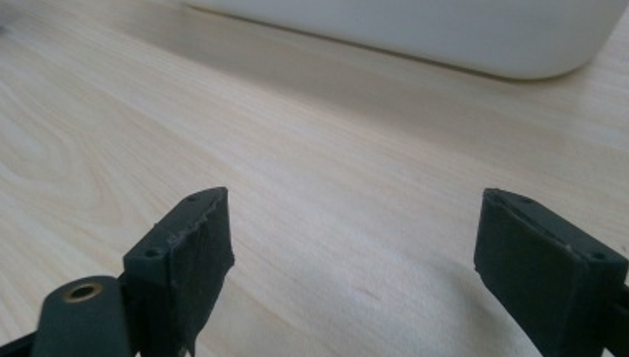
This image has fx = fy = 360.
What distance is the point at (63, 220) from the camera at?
around 158 millimeters
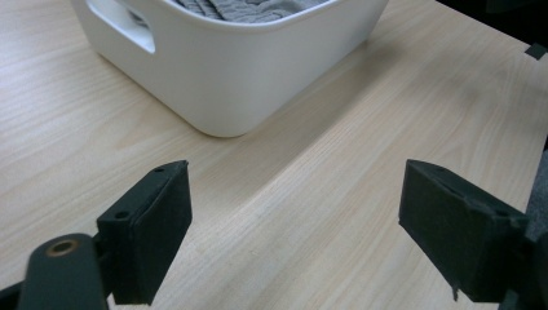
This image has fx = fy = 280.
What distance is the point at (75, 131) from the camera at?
around 191 millimeters
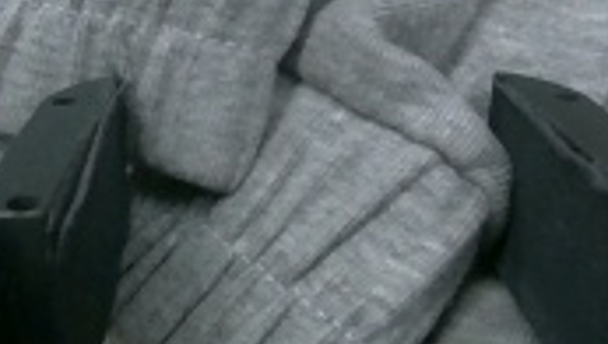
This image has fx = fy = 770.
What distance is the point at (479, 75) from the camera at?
around 93 millimeters
